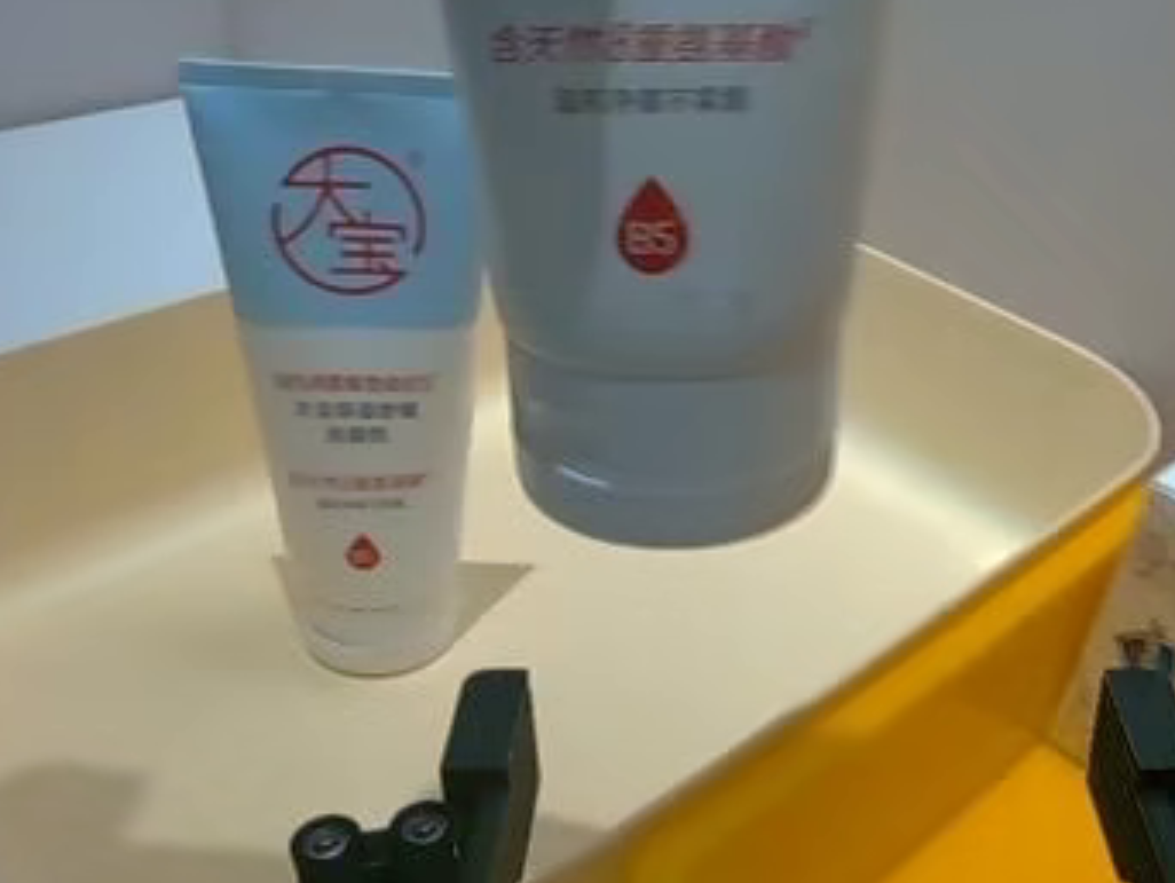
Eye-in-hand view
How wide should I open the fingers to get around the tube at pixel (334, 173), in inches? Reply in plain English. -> A grasp on the tube at pixel (334, 173) requires a jaw opening of about 2.3 in.
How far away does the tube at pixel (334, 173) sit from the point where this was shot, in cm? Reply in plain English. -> The camera is separated from the tube at pixel (334, 173) by 33.1 cm.
